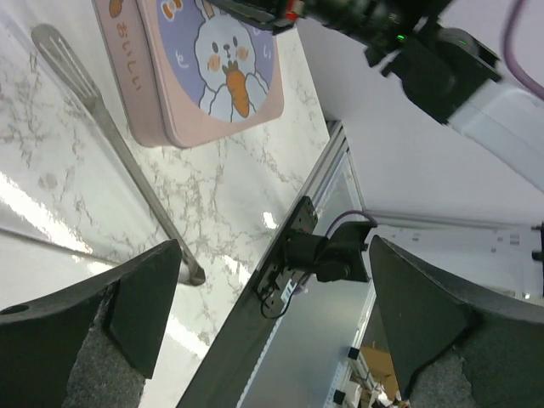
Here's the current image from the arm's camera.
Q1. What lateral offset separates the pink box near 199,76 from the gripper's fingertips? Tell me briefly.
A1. 6.8 centimeters left, more or less.

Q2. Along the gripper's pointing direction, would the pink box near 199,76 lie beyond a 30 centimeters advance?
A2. nope

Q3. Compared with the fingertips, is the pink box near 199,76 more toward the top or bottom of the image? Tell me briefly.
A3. The pink box near 199,76 is nearer the top of the image than the fingertips.

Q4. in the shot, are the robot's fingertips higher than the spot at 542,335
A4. Yep.

